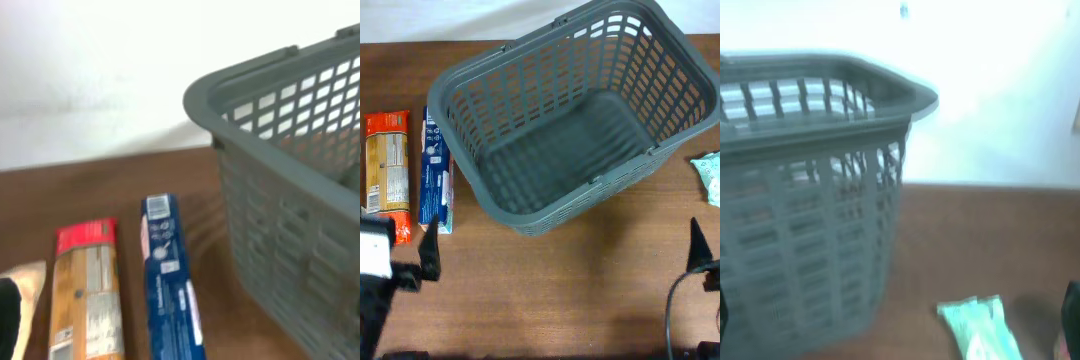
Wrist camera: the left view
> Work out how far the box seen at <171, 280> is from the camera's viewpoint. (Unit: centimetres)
38.3 cm
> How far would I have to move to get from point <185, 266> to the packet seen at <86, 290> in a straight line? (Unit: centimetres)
14.0 cm
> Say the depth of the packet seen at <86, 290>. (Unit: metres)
0.433 m
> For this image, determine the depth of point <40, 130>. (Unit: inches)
26.3 in
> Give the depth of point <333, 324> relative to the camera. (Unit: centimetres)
25.2 cm
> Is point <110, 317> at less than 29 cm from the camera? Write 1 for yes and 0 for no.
0
